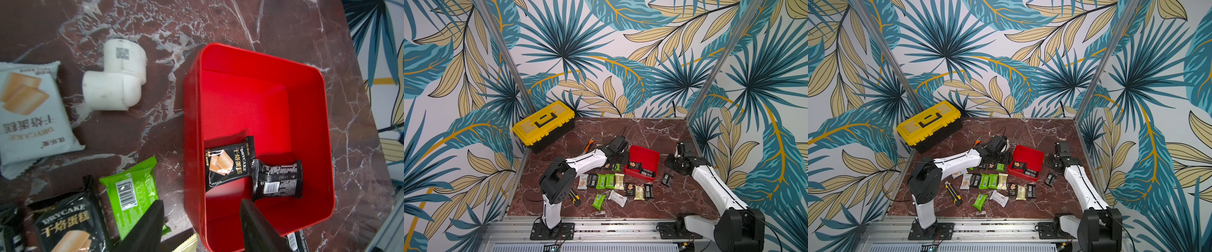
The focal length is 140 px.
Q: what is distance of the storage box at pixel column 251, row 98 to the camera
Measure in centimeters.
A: 22cm
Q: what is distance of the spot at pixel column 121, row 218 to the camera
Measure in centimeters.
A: 13cm
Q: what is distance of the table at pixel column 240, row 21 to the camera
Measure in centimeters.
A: 23cm
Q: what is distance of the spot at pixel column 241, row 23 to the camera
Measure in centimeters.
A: 23cm
